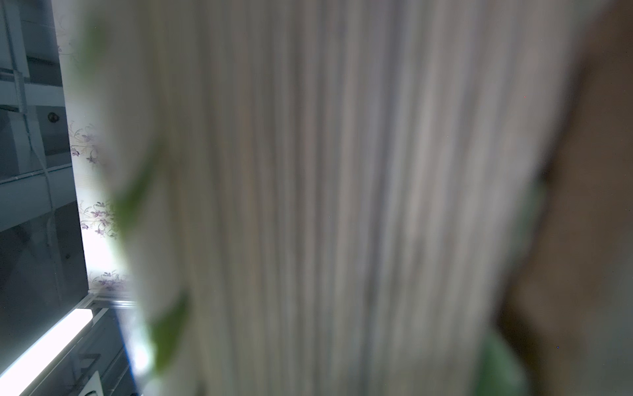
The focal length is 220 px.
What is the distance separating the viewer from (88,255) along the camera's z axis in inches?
27.53

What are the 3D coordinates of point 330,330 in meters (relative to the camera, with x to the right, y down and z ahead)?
(0.004, 0.045, 0.080)

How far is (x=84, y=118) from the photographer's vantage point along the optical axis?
1.938ft

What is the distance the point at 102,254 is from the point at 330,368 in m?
0.943

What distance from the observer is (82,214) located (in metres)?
0.660

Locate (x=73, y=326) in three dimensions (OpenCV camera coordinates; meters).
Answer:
(-0.690, 0.336, 0.617)

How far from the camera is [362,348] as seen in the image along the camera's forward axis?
0.264ft

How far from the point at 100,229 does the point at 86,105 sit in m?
0.341

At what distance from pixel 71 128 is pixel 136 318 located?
82.1 centimetres

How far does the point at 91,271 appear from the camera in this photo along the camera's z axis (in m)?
0.716

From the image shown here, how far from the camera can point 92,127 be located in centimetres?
59.8

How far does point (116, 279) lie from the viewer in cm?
73.8

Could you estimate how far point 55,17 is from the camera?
52.3cm

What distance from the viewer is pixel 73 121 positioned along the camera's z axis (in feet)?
1.933

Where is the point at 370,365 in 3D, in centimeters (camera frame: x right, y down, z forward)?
(1.8, 5.8, 8.2)
